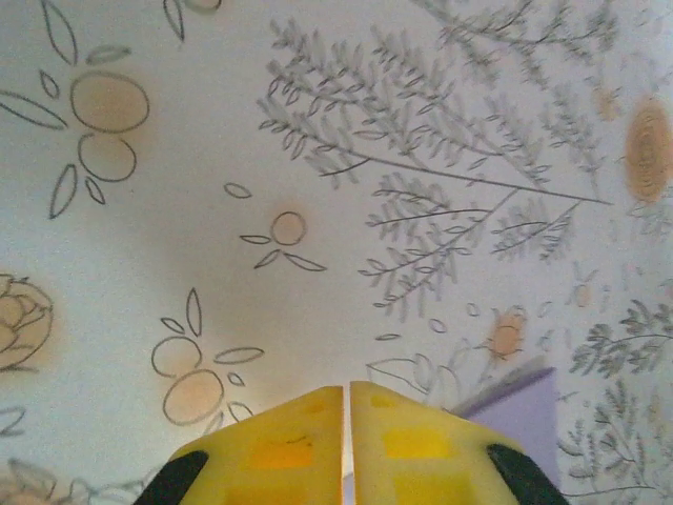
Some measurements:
- As seen in the photo, which lies farther from the camera: pixel (x=657, y=192) or pixel (x=386, y=200)?
(A) pixel (x=386, y=200)
(B) pixel (x=657, y=192)
- (B)
- Estimate how far pixel (x=391, y=156) lies from pixel (x=166, y=140) in the physical scene.
(A) 9.5 in
(B) 2.2 in
(C) 4.6 in
- (B)
- how far apart pixel (x=362, y=44) and pixel (x=657, y=192)
(A) 3.6 in
(B) 6.8 in
- (B)
- As seen in the photo, which lies farther from the camera: pixel (x=166, y=140) or pixel (x=522, y=93)?
(A) pixel (x=522, y=93)
(B) pixel (x=166, y=140)
- (A)
- Could you tell me how far apart pixel (x=386, y=200) and pixel (x=522, y=93) really are?
(A) 2.7 in
(B) 1.4 in
(C) 9.8 in
(D) 5.1 in
- (A)
- distance camera pixel (x=391, y=156)
(A) 4.4 in
(B) 8.7 in
- (A)
- Is it pixel (x=362, y=44) or pixel (x=510, y=448) that's farther from the camera?
(A) pixel (x=362, y=44)
(B) pixel (x=510, y=448)
- (A)
